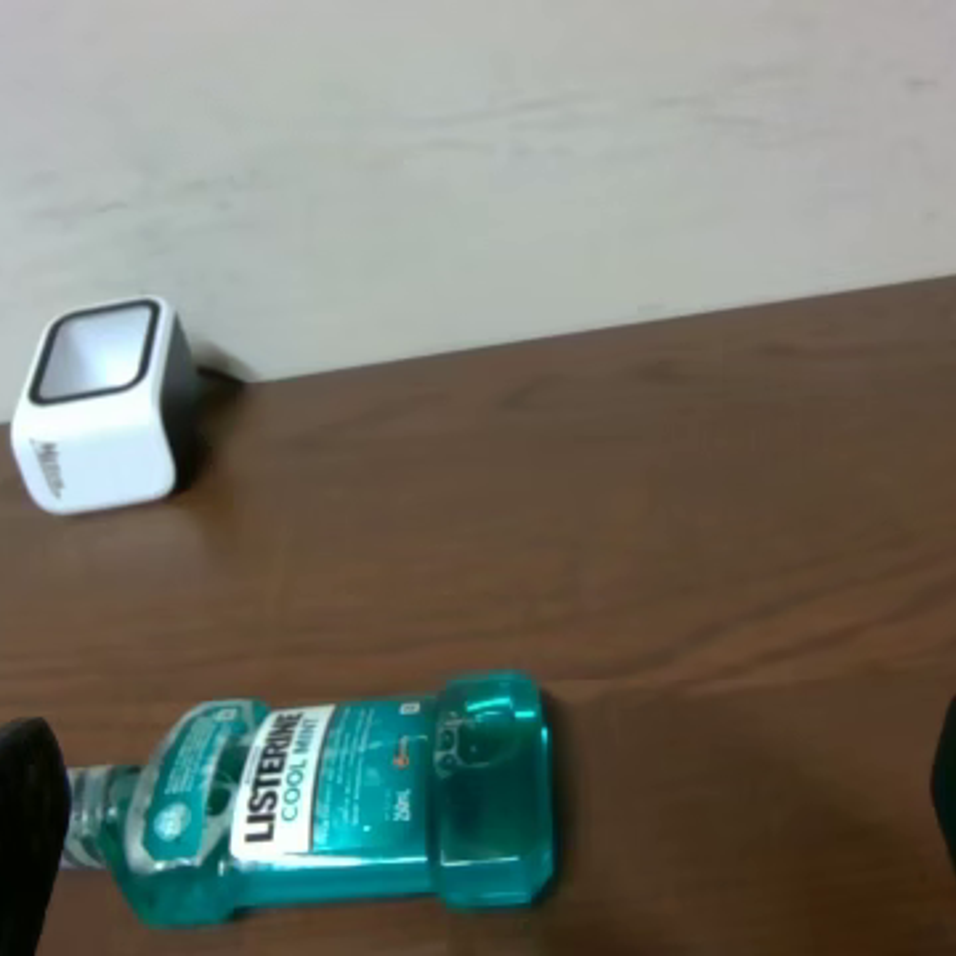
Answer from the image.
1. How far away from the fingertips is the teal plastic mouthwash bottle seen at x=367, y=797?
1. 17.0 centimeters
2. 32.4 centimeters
1. 17.0 centimeters
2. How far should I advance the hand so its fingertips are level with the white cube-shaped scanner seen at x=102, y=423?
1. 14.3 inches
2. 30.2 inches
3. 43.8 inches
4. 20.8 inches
1. 14.3 inches
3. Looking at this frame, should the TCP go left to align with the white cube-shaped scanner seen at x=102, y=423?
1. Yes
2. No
1. Yes
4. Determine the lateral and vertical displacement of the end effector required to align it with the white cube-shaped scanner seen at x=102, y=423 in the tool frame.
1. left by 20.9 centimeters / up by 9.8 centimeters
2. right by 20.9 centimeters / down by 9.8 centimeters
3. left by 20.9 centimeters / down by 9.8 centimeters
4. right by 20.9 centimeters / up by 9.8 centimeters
3. left by 20.9 centimeters / down by 9.8 centimeters
